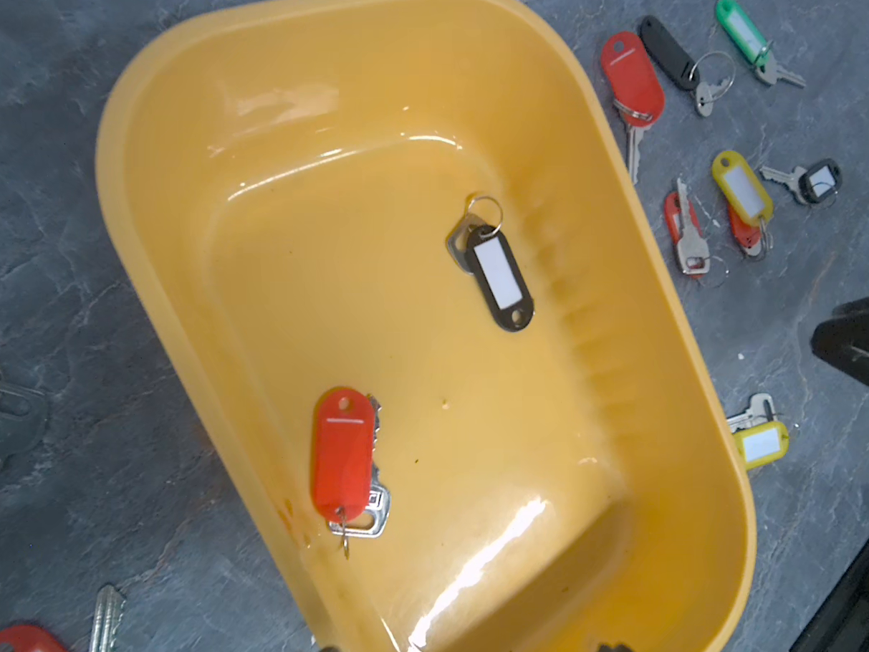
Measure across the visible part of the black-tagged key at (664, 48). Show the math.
Real size ≈ 4.8 cm
Endpoints: (641, 22), (696, 85)
Apparent size = √((696 − 641)² + (85 − 22)²) = 84 px
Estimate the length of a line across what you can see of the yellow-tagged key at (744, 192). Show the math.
Real size ≈ 4.9 cm
Endpoints: (720, 153), (763, 222)
Apparent size = √((763 − 720)² + (222 − 153)²) = 81 px
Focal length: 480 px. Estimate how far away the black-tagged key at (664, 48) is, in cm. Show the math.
Distance = focal length × real size ÷ apparent size = 480 × 4.8 ÷ 84 = 27.4 cm
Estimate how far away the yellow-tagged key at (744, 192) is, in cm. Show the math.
Distance = focal length × real size ÷ apparent size = 480 × 4.9 ÷ 81 = 29.0 cm
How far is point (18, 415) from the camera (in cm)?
15.6
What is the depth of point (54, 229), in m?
0.165
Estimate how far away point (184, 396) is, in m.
0.176
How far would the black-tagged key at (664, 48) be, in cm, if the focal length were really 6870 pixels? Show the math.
Distance = focal length × real size ÷ apparent size = 6870 × 4.8 ÷ 84 = 392.6 cm
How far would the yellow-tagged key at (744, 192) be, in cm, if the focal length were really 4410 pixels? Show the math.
Distance = focal length × real size ÷ apparent size = 4410 × 4.9 ÷ 81 = 266.8 cm
